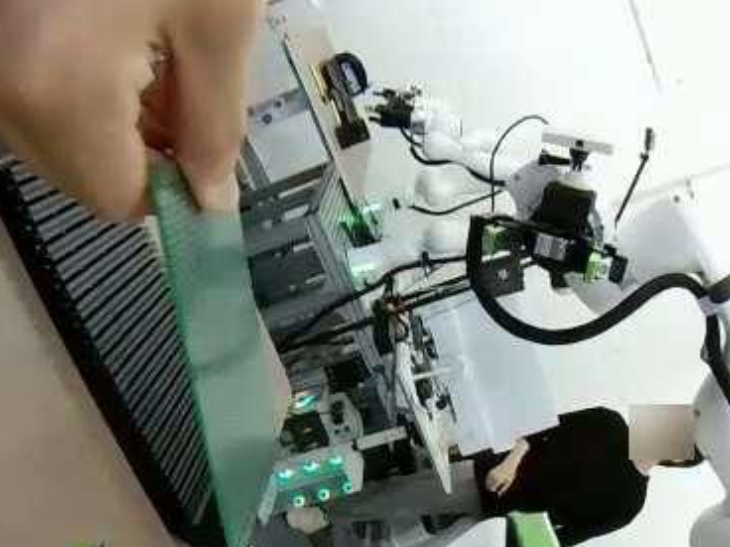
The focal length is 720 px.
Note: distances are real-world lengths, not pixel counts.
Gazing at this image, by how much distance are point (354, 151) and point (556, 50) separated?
1925mm

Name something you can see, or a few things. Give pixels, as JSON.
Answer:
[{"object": "held PCB", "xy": [219, 355]}]

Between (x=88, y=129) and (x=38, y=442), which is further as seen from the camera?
(x=38, y=442)

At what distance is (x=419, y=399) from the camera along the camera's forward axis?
2534 mm

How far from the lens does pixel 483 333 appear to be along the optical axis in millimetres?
2500

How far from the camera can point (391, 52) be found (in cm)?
375.2

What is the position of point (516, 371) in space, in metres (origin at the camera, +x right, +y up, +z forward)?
(0.535, -0.336, 2.471)

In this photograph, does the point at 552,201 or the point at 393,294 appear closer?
the point at 552,201

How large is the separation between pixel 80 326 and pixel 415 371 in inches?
84.37

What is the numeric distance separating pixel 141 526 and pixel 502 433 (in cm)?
214.9

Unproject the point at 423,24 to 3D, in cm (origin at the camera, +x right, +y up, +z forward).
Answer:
(33.0, 133.1, 370.2)

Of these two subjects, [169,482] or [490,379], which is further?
[490,379]

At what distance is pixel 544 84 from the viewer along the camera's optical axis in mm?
3779

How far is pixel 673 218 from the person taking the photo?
77.7cm

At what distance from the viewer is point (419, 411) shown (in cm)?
251.4

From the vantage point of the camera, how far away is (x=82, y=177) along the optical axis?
0.174 metres

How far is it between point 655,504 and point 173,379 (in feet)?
10.722

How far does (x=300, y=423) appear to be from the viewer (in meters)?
2.695
